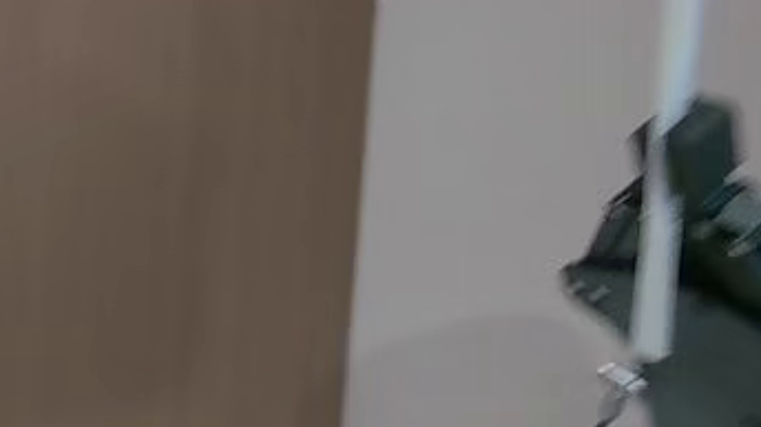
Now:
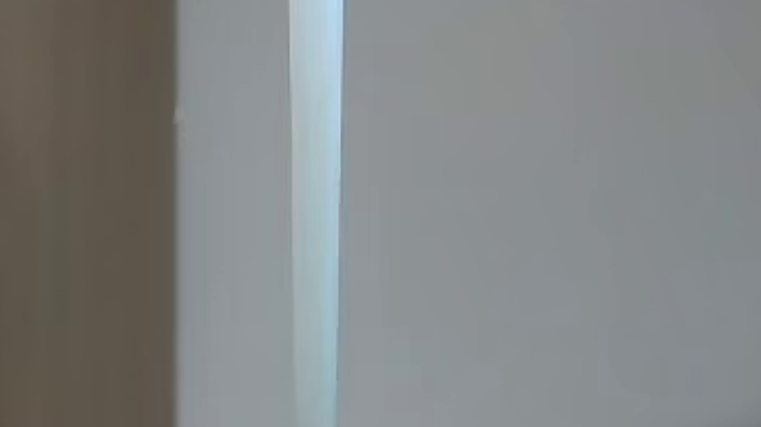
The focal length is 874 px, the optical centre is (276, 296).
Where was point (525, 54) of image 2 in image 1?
out of view
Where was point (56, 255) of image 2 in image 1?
[346, 39]
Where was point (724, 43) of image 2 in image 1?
out of view
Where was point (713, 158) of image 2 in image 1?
out of view
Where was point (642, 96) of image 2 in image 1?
out of view
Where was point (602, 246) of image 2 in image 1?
out of view
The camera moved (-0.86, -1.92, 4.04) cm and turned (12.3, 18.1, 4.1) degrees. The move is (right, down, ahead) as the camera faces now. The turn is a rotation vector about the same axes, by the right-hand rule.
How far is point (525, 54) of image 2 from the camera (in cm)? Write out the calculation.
In image 1: out of view, so can't triangulate
Depth ≈ 63.7 cm
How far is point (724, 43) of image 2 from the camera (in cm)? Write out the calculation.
In image 1: out of view, so can't triangulate
Depth ≈ 57.1 cm
